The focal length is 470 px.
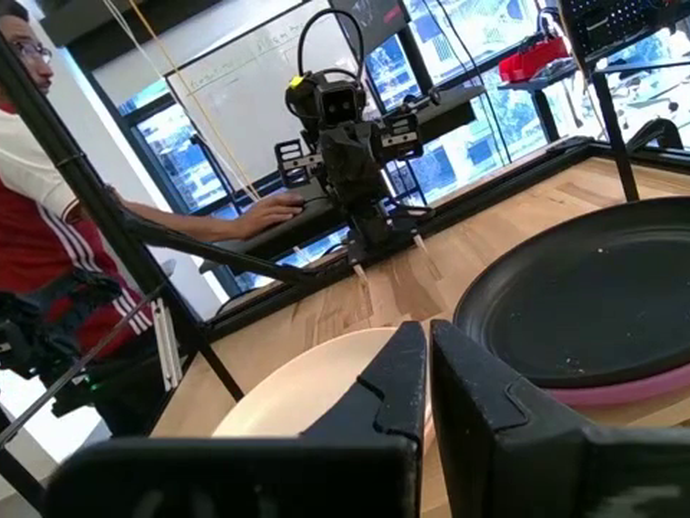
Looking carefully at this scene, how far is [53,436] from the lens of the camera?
8.219 ft

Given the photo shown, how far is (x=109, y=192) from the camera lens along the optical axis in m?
0.754

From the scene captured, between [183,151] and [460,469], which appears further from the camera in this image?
[183,151]

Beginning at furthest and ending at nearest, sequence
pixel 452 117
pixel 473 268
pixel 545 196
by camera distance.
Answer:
pixel 452 117 → pixel 545 196 → pixel 473 268

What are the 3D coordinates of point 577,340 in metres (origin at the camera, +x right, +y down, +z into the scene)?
(0.141, 0.049, 0.270)

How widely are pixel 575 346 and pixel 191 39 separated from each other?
3493 millimetres

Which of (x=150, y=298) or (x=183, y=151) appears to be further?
(x=183, y=151)

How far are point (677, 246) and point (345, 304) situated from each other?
0.441 m

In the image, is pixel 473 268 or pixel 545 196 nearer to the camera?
pixel 473 268

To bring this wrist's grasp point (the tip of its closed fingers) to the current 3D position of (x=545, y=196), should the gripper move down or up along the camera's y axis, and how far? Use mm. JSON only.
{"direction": "up", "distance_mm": 110}

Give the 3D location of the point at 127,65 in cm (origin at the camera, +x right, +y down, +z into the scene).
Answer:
(-152.9, -136.5, 339.2)

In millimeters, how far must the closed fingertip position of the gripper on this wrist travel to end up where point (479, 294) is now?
259

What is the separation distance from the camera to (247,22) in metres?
3.105

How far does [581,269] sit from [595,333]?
3.13 inches

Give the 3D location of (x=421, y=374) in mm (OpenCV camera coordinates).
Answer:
(13, 19, 76)

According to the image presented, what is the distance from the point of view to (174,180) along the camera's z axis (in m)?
3.644

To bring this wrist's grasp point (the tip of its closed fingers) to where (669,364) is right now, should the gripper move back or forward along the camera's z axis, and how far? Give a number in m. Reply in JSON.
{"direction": "forward", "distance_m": 0.086}

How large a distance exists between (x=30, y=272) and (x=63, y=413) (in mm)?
291

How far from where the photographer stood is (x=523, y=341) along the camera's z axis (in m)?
0.296

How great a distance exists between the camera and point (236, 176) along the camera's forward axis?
3376 millimetres

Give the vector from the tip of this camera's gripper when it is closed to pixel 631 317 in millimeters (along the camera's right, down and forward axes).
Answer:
(152, 16, 155)

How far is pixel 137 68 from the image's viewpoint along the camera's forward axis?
3.391 metres

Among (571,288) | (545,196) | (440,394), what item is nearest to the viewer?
(440,394)

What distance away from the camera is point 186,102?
326.5cm

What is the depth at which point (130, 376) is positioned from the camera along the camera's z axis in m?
0.823

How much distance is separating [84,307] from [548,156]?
34.83 inches

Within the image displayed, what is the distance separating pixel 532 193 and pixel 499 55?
299.0 centimetres
